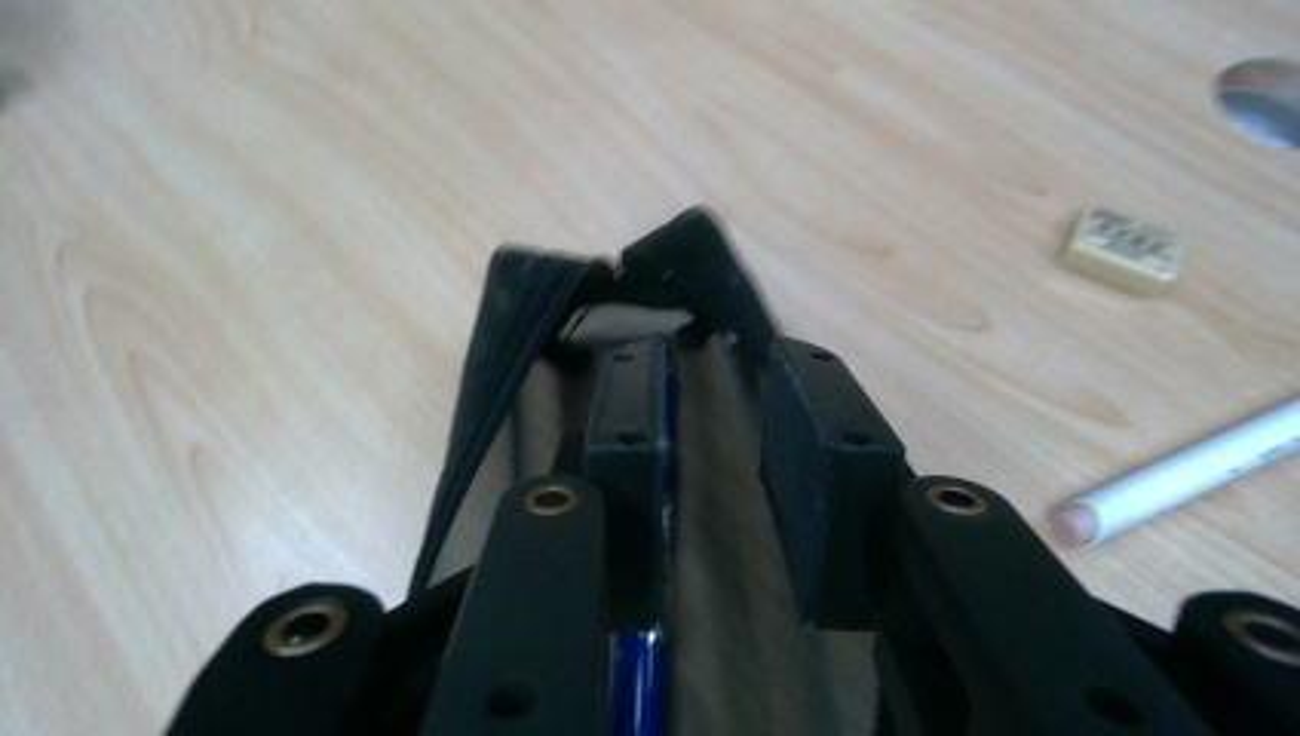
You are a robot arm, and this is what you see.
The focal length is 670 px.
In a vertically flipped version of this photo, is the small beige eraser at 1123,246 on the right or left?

Right.

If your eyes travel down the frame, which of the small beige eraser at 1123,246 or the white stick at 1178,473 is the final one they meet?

The white stick.

